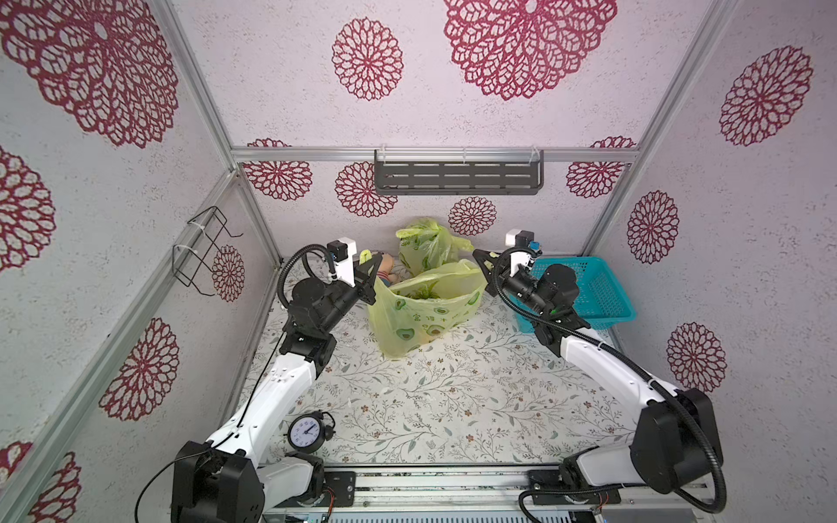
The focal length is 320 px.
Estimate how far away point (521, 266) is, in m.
0.68
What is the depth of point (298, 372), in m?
0.53
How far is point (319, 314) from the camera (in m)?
0.57
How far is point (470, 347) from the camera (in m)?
1.00
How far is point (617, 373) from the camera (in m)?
0.50
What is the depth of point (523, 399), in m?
0.90
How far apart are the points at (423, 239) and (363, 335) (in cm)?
35.7
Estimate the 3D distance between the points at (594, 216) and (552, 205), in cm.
16.6
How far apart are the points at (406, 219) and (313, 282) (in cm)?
63.5
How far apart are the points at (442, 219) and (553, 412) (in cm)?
70.5
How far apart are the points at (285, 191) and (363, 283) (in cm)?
62.1
